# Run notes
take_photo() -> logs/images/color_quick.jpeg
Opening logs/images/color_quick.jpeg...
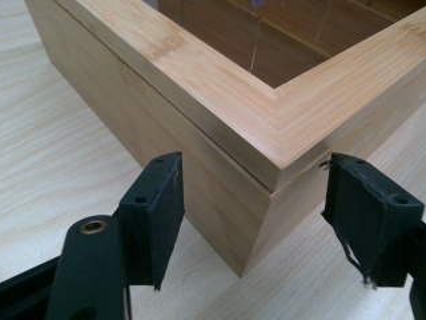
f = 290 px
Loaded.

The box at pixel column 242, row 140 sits 0.07 metres from the camera.
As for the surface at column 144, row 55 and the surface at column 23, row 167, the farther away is the surface at column 23, row 167.
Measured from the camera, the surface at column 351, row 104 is 0.08 metres away.
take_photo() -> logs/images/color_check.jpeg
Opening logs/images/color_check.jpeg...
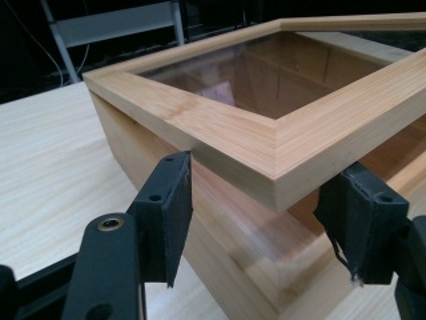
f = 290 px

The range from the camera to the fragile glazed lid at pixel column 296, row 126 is 0.09 metres.
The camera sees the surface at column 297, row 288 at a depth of 0.11 metres.
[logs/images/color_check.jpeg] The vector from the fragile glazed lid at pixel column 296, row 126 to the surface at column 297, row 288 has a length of 0.06 metres.
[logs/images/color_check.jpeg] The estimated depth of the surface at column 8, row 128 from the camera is 0.36 metres.
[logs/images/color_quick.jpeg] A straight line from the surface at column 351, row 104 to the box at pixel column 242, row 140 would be 0.04 metres long.
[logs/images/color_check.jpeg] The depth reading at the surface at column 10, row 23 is 1.57 metres.
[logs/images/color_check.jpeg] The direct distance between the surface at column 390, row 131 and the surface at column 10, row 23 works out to 1.98 metres.
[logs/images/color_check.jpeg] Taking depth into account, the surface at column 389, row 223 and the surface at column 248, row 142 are 0.04 metres apart.
